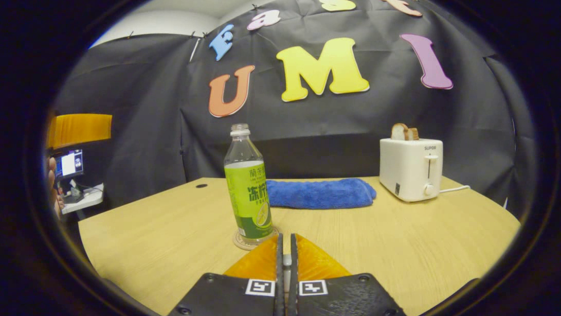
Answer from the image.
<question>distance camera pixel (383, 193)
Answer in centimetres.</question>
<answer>40.9 centimetres.</answer>
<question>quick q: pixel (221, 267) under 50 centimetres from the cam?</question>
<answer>Yes.</answer>
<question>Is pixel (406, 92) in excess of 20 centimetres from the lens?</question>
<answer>Yes.</answer>
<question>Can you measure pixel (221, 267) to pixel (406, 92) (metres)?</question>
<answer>0.780 metres.</answer>
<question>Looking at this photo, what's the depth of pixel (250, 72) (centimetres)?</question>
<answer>78.9 centimetres.</answer>
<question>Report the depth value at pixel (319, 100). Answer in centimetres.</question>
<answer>65.3 centimetres.</answer>
